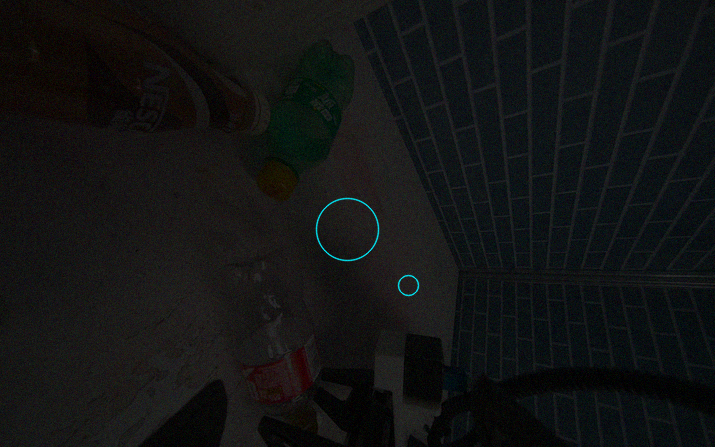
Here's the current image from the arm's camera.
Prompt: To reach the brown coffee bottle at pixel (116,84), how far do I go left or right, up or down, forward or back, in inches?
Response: left 4.1in, up 3.8in and forward 2.8in

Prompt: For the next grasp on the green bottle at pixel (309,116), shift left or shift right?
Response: left

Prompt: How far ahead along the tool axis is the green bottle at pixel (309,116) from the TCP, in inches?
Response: about 6.8in

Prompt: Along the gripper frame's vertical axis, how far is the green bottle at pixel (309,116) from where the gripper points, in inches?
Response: up 3.3in

